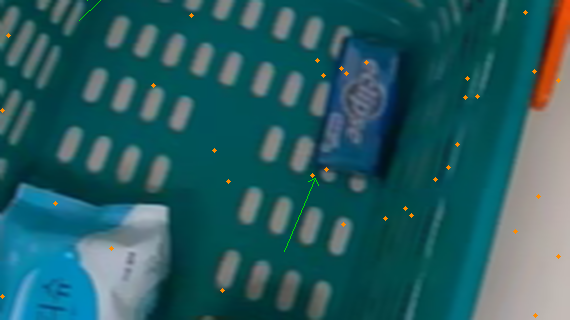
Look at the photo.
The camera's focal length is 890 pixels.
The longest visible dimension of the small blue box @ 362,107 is 7.5 cm.
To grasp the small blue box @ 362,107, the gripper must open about 3.6 cm.
